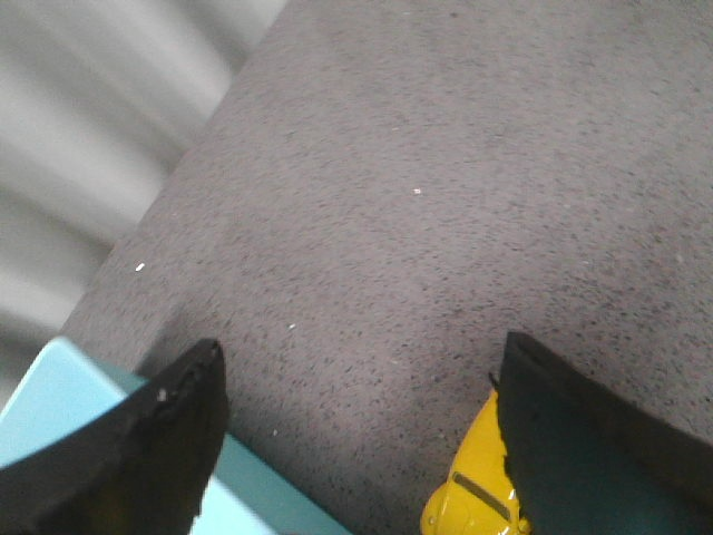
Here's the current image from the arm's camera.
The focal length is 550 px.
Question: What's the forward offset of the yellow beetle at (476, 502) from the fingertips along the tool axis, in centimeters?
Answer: 8.7 cm

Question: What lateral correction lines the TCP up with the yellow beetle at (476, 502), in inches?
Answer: Right by 2.1 in

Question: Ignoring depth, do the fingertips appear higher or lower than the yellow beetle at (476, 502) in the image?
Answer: Higher

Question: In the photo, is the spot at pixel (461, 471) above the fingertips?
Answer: No

